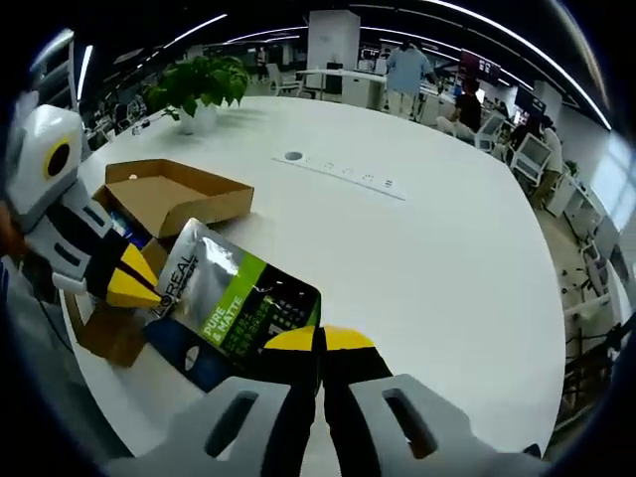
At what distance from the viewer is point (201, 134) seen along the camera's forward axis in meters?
0.565

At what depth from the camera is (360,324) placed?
0.205 metres

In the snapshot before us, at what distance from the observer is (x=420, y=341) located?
0.190 meters

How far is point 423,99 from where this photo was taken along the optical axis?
2.032 metres

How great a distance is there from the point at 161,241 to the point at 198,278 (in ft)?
0.240

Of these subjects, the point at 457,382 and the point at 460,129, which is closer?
the point at 457,382

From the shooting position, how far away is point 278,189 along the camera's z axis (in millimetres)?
354

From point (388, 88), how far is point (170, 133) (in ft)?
7.940

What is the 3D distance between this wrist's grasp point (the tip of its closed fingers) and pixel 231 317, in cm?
7.9

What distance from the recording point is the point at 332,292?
0.231 meters

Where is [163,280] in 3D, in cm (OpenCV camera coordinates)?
(-12.5, 3.7, 13.2)

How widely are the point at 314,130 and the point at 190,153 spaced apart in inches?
14.17

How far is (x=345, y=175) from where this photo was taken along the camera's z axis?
39.1 centimetres

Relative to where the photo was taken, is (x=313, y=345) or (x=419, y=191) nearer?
(x=313, y=345)

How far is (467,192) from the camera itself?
1.296 feet

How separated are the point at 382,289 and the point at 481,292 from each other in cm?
16.1

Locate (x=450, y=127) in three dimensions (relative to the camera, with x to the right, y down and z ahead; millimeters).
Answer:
(1452, -1183, 1760)

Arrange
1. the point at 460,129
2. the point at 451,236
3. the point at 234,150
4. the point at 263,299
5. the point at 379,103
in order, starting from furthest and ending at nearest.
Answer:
1. the point at 379,103
2. the point at 460,129
3. the point at 234,150
4. the point at 451,236
5. the point at 263,299

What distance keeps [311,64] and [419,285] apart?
5817 mm

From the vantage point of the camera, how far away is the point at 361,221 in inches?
12.17

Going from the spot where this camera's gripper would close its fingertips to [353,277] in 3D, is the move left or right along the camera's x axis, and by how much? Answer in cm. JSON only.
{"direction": "right", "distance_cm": 2.9}

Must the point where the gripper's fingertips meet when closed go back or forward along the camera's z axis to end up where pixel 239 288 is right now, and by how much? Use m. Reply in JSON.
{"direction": "forward", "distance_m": 0.021}

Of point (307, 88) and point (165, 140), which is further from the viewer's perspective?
point (307, 88)

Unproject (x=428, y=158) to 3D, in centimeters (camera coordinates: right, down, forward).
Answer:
(29.6, -20.6, 48.5)

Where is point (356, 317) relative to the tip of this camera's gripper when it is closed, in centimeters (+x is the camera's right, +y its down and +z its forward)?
(2.8, 3.3, 8.3)

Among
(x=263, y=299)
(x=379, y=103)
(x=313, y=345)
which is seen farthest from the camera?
(x=379, y=103)

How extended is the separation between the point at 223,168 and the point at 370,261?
35.6 centimetres
